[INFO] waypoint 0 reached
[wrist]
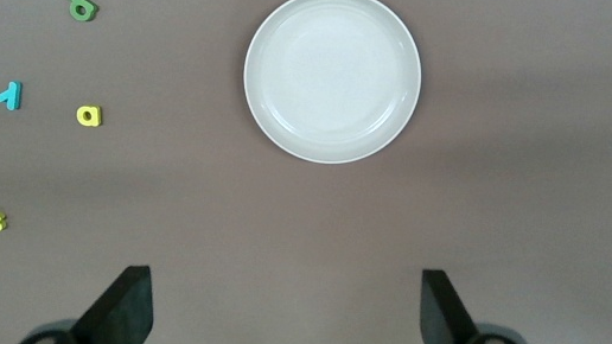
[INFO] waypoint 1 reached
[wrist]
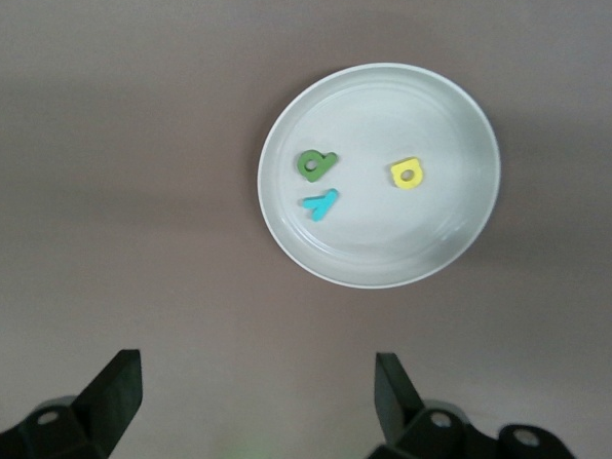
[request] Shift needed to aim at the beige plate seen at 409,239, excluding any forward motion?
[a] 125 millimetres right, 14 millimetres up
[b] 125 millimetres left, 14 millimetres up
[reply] [a] 125 millimetres right, 14 millimetres up
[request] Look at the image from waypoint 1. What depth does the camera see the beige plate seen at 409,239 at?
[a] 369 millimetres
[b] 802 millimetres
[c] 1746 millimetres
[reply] [a] 369 millimetres
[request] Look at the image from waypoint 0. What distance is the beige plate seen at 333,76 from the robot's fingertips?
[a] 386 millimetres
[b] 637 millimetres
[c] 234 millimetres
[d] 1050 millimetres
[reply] [a] 386 millimetres
